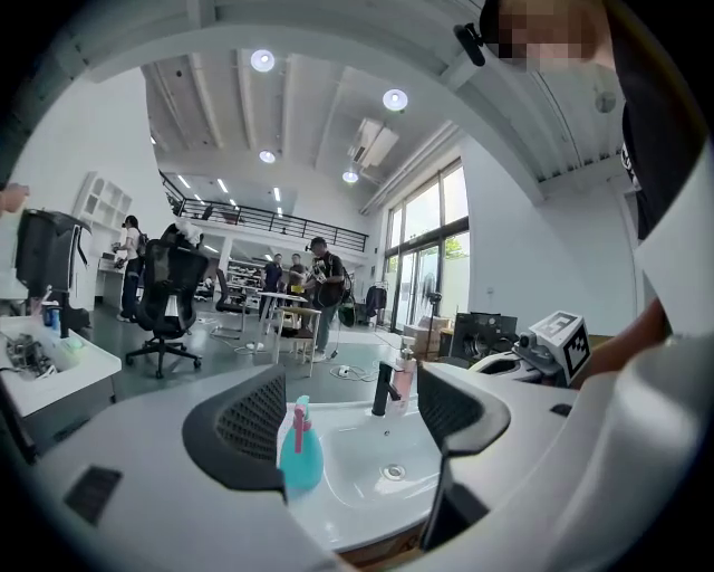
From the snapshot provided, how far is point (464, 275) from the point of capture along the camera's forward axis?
3.134 metres

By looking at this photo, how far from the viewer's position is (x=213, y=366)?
124.2 centimetres

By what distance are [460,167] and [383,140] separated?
223.0 centimetres

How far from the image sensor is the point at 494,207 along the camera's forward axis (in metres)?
2.243

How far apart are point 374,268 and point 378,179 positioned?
329.8 cm

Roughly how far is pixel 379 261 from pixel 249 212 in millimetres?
5302

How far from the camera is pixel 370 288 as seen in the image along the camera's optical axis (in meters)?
5.778

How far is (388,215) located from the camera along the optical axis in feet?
21.047

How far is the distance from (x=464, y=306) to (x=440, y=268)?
3.564 ft

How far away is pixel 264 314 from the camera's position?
1862 millimetres

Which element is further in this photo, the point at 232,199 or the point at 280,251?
the point at 232,199

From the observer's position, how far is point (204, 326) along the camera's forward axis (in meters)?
2.248

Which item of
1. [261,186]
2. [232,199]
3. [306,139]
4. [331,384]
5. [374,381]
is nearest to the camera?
[331,384]

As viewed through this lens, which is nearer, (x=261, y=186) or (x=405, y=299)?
(x=405, y=299)

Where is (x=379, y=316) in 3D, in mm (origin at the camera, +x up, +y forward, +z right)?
(-1184, 5967, 860)

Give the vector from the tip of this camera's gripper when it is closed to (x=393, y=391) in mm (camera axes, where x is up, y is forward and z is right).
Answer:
(-254, 320, 99)

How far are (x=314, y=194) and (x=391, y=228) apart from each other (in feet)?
11.080

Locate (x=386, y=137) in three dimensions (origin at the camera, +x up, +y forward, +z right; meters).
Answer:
(4.051, 3.814, 0.852)

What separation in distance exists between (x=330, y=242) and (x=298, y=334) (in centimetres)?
534.0

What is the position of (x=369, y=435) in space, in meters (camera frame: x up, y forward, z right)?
(-0.435, 0.390, 0.040)

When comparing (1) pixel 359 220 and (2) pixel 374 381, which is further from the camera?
(1) pixel 359 220

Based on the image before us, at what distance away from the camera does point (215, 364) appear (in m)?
1.289

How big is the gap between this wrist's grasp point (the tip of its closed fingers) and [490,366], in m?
0.242

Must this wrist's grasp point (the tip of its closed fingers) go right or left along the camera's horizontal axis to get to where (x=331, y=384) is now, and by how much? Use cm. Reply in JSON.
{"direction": "left", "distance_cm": 24.5}

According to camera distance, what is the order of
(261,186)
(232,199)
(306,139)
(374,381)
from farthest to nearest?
(232,199) > (261,186) > (306,139) > (374,381)

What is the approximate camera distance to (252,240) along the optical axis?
17.459 feet

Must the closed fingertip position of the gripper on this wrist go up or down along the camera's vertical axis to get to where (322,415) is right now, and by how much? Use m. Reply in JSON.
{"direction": "down", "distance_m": 0.345}
